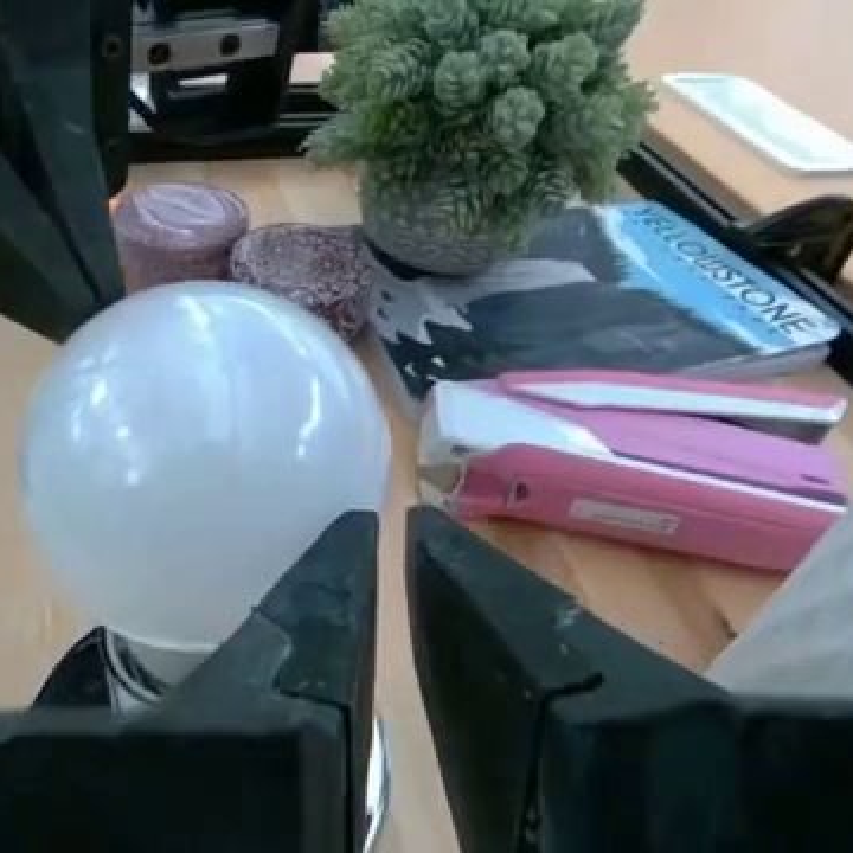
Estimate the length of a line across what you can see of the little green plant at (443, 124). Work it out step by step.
Actual size: about 13.3 cm
Endpoints: (325, 124), (643, 124)
Size in pixels = 643 - 325 = 318 px
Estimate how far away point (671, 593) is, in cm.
26.7
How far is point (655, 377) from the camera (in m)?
0.303
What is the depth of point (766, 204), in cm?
50.8
